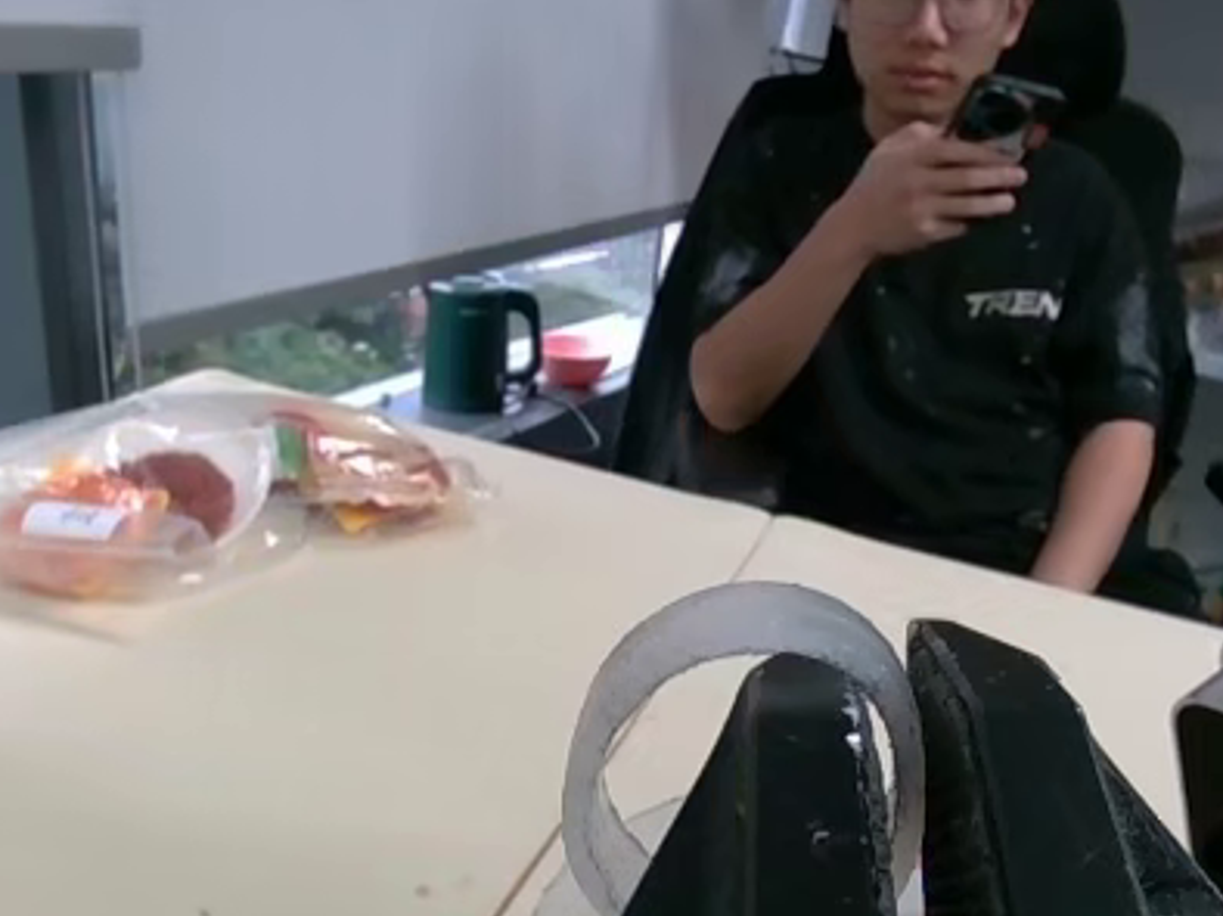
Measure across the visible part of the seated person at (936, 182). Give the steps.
Actual span ≈ 38.3 cm
Opposite edges: (726, 126), (1137, 236)
Span in pixels = √((1137 - 726)² + (236 - 126)²) = 425 px
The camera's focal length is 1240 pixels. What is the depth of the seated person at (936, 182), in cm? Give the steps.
Distance from the camera = focal length × actual span / span in pixels = 1240 × 38.3 / 425 = 111.7 cm
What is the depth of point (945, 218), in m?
0.943
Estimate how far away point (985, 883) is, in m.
0.068
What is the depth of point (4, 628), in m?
0.486
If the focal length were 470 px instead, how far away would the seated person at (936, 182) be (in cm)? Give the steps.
Distance from the camera = focal length × actual span / span in pixels = 470 × 38.3 / 425 = 42.4 cm
